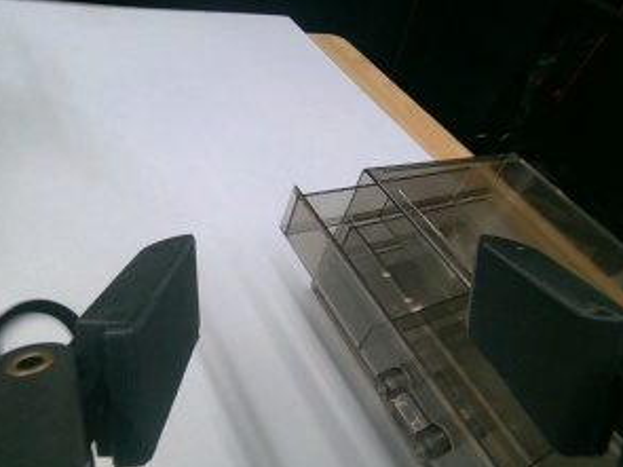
**Question:** Find the depth of the box located at column 442, row 269. Report lengths in cm.
**Answer:** About 22.0cm.

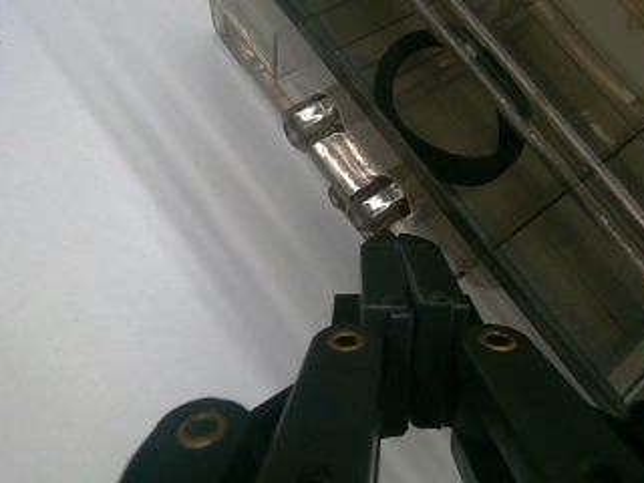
**Question:** Find the depth of the spot at pixel column 73, row 337. Report lengths in cm.
**Answer:** About 16.3cm.

